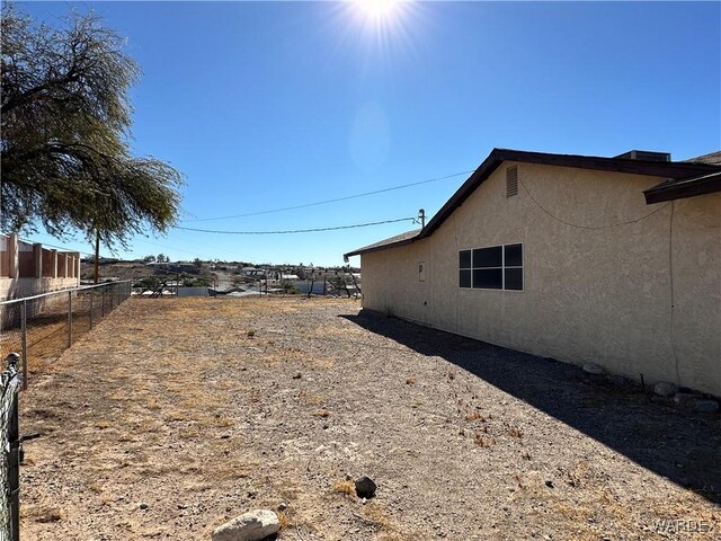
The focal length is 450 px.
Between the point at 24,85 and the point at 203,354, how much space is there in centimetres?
1097

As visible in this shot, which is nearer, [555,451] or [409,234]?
[555,451]

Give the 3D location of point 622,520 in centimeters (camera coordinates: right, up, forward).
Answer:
(176, -168, 305)

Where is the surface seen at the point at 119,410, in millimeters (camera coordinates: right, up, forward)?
(-2779, -1621, 5230)

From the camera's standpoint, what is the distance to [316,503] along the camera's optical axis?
326 cm

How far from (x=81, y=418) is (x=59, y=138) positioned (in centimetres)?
1306

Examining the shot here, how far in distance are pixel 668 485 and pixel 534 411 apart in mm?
1954

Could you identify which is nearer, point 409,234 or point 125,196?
point 125,196

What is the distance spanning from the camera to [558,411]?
5.54 m

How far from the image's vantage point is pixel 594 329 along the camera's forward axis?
301 inches

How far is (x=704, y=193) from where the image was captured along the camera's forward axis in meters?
5.43

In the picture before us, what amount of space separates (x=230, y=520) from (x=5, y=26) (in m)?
16.2

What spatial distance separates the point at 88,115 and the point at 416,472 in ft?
51.8

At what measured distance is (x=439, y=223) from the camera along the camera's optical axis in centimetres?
1316

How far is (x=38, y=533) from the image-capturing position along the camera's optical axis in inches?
110

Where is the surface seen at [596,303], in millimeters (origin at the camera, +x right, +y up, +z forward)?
(3953, -557, 7582)

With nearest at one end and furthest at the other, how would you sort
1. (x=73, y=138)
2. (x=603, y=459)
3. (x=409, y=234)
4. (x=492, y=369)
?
(x=603, y=459) → (x=492, y=369) → (x=73, y=138) → (x=409, y=234)

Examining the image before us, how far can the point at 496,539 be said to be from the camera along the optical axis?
9.30 ft

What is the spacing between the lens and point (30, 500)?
318cm

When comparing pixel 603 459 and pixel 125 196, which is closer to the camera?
pixel 603 459

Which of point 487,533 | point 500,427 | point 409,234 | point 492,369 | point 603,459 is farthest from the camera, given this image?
point 409,234

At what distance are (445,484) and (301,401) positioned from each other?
8.59 ft

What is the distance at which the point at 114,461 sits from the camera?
388cm
